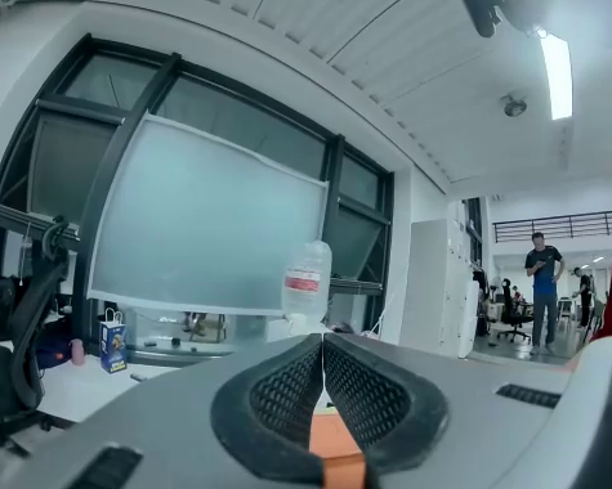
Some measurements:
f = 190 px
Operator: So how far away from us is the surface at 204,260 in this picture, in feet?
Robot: 4.1ft
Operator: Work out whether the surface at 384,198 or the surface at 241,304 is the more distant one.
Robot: the surface at 384,198
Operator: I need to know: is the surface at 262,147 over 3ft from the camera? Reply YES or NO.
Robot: YES
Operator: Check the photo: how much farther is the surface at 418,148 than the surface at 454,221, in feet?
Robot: 1.0ft
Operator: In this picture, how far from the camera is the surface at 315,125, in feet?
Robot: 5.7ft
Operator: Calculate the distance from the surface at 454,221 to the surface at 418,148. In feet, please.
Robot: 3.4ft
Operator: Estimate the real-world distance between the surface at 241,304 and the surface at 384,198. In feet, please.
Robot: 6.7ft
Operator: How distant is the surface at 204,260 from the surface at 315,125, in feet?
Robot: 5.2ft
